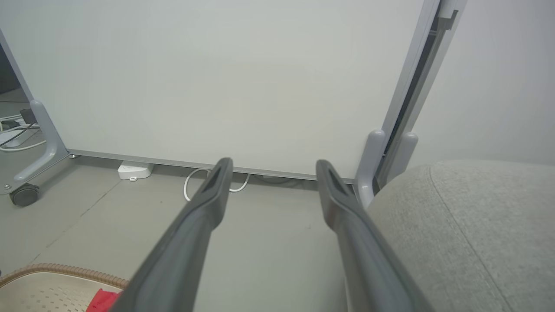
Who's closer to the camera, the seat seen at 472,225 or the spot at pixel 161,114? The nearer one is the seat seen at 472,225.
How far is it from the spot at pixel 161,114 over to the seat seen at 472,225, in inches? It comes to 24.8 inches.
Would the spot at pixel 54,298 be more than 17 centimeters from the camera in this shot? yes
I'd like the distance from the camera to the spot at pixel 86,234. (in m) It's roughly 0.506 meters from the lens.
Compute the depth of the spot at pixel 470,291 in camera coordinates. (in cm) The camera is 13.7 centimeters from the spot at pixel 470,291.
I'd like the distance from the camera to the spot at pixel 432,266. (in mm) About 168 millimeters.
